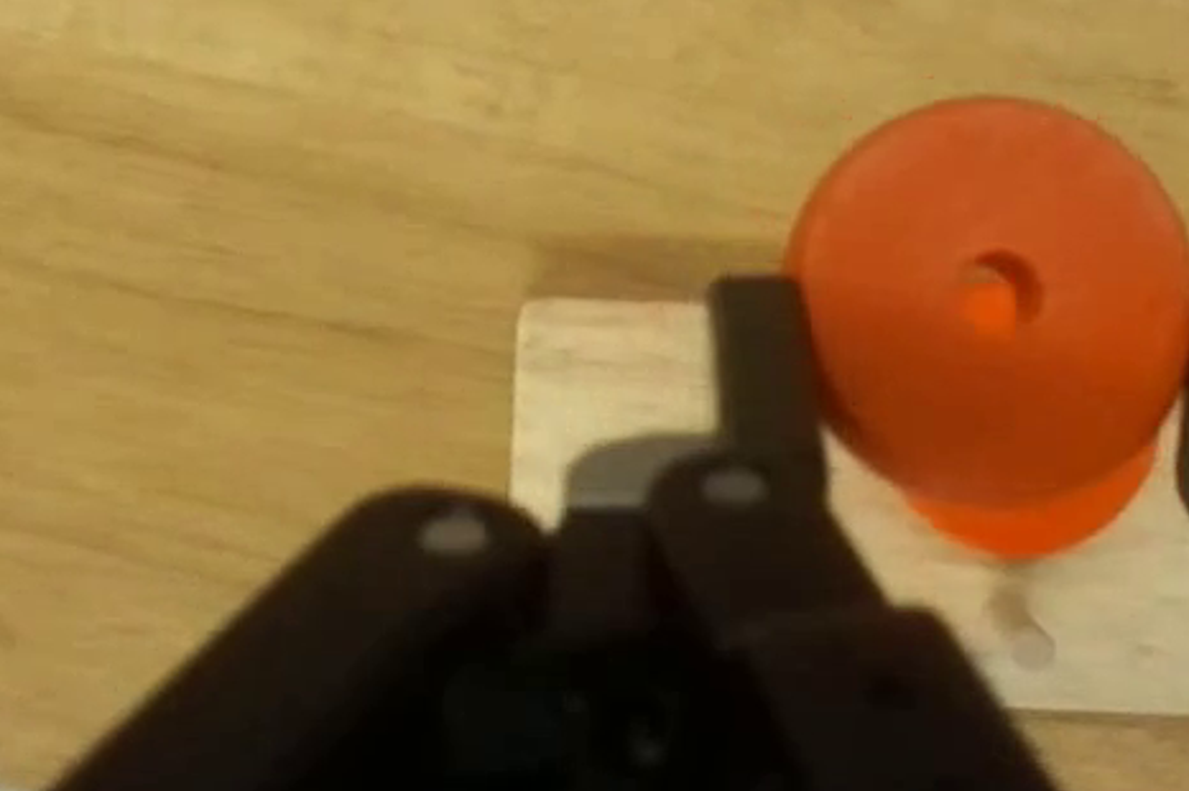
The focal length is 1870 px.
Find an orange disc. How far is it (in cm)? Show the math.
Pixel: (993, 248)
Edges: (827, 175), (1154, 436)
Apparent size = sqrt((1154 - 827)^2 + (436 - 175)^2) = 418 px
Physical size: about 3.8 cm
Depth = focal length * physical size / apparent size = 1870 * 3.8 / 418 = 17.0 cm
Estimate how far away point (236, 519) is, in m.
0.264
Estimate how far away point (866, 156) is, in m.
0.175
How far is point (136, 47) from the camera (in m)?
0.264
